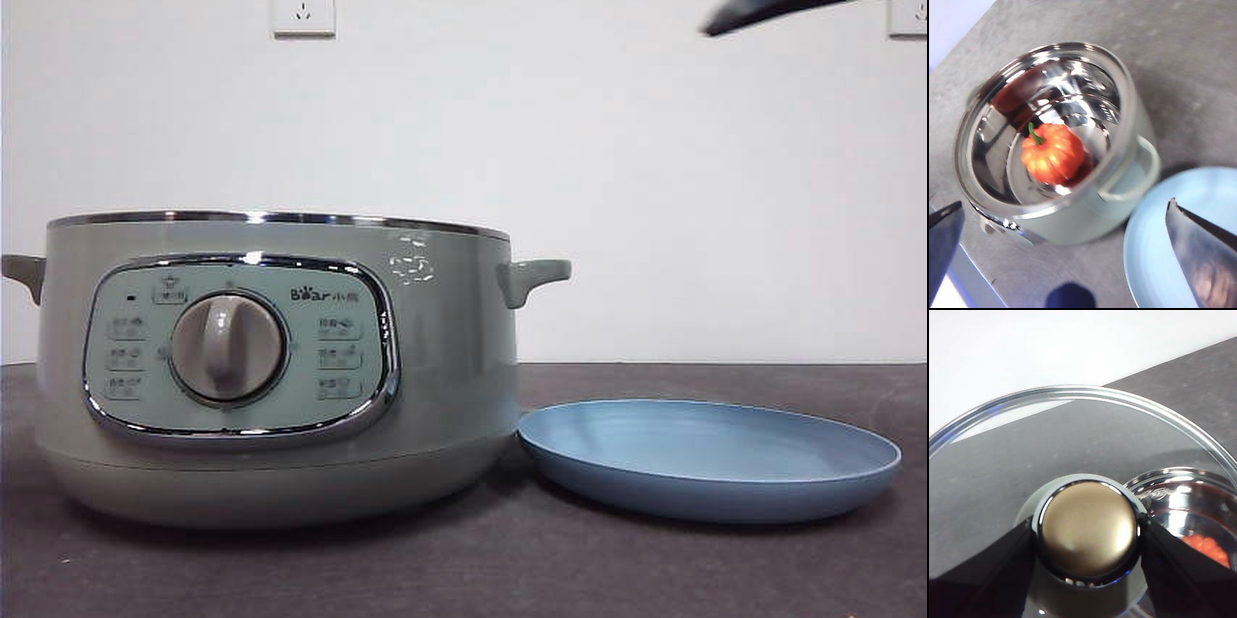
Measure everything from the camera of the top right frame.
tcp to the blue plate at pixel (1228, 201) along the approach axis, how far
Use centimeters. 17.9 centimeters
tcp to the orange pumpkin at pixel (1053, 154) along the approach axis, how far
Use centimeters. 21.1 centimeters
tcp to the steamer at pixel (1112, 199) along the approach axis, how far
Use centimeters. 12.8 centimeters
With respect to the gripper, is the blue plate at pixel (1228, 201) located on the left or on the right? right
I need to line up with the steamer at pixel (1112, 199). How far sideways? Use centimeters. right by 4.5 centimeters
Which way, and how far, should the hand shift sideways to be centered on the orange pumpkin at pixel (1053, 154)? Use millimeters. left by 15 millimeters
